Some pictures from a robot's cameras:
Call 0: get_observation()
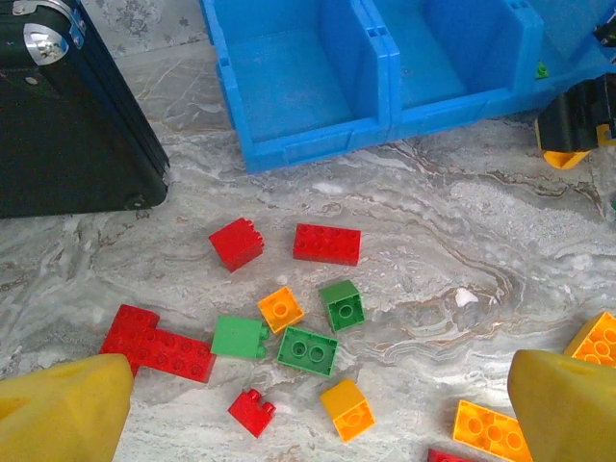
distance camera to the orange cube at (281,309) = 34.8cm
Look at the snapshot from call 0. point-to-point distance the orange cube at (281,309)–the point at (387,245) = 12.7cm
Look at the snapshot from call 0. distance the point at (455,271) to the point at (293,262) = 16.4cm
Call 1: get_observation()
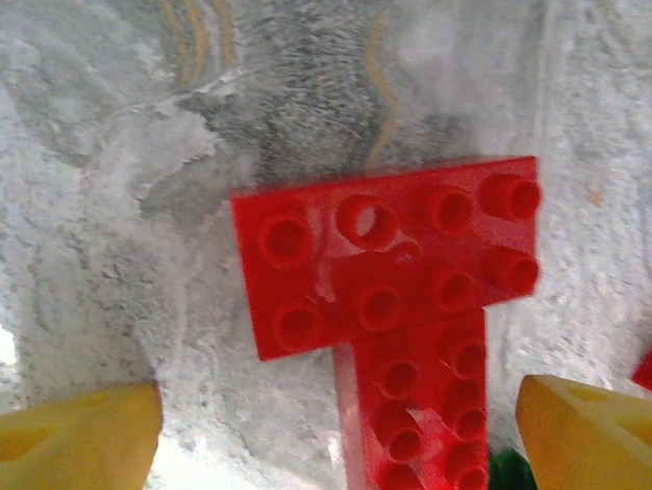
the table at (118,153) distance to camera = 8.0cm
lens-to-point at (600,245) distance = 12.0cm
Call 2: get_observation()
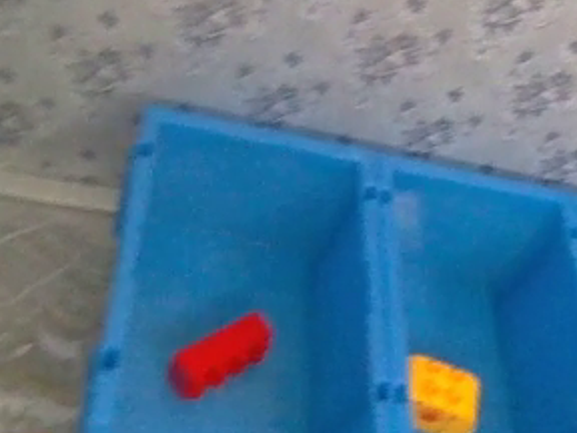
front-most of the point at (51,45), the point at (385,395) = the point at (385,395)
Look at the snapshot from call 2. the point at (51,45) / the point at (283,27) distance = 14.5cm
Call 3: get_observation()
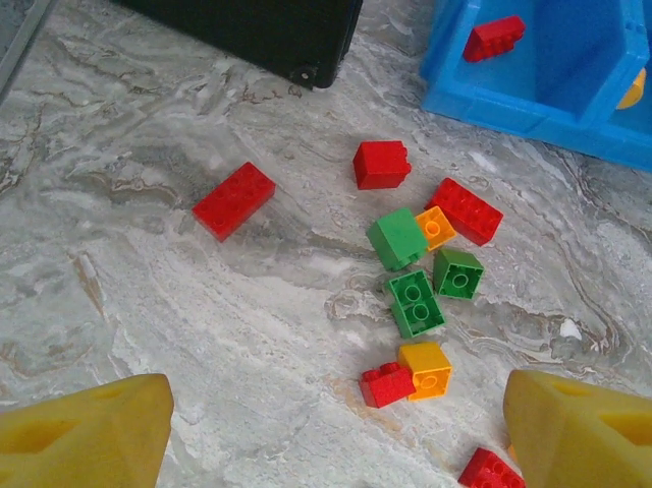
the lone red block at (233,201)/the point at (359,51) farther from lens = the point at (359,51)
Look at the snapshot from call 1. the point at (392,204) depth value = 7.7cm
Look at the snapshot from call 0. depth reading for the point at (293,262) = 38.1cm
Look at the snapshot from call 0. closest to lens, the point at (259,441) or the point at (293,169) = the point at (259,441)
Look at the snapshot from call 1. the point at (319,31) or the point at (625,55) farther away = the point at (625,55)
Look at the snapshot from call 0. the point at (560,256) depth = 38.7cm
